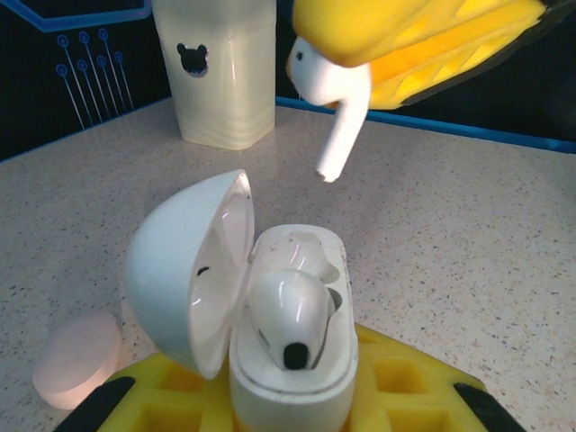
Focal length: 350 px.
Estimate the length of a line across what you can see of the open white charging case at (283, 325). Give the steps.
Actual size ≈ 4.1 cm
Opposite edges: (156, 209), (353, 389)
Apparent size = √((353 - 156)² + (389 - 209)²) = 267 px
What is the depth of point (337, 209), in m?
0.373
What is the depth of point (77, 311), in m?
0.263
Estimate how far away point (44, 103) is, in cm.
53.9
